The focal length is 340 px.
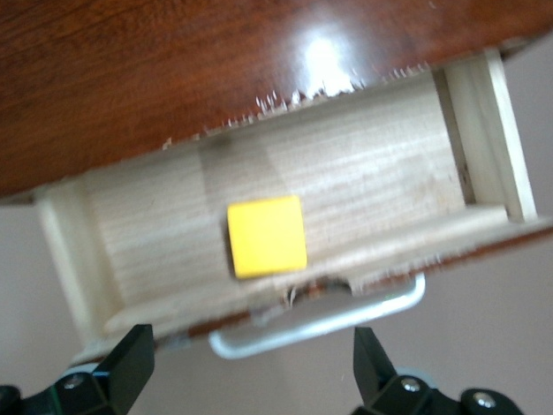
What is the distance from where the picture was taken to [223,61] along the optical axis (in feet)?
0.61

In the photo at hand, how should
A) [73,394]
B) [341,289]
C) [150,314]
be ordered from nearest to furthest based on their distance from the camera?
1. [73,394]
2. [341,289]
3. [150,314]

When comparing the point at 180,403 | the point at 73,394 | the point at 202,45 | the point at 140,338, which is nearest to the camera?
the point at 73,394

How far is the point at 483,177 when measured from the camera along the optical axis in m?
0.26

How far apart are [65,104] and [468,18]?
0.741 ft

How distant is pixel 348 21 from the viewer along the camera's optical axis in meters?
0.19

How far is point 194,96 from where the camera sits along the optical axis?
18.6 centimetres

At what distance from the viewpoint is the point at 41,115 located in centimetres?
18.8

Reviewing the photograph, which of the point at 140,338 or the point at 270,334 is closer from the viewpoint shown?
the point at 140,338

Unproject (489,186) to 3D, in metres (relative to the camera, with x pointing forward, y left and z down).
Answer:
(0.253, -0.160, -0.016)

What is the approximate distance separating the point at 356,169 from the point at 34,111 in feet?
0.71

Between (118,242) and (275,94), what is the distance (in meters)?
0.18

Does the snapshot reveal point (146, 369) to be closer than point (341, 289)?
Yes

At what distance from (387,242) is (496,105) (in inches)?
4.59

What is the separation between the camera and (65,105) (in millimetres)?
187

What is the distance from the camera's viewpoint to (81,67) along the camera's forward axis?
7.35 inches

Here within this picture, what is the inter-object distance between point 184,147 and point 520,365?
457 mm

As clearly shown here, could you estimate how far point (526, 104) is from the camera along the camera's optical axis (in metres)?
0.40

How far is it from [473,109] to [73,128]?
0.864 feet

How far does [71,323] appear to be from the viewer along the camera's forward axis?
1.282 ft

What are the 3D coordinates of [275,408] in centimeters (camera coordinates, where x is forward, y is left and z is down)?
(39.9, 0.2, 23.7)

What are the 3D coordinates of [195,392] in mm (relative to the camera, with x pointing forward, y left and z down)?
(397, 95, 217)
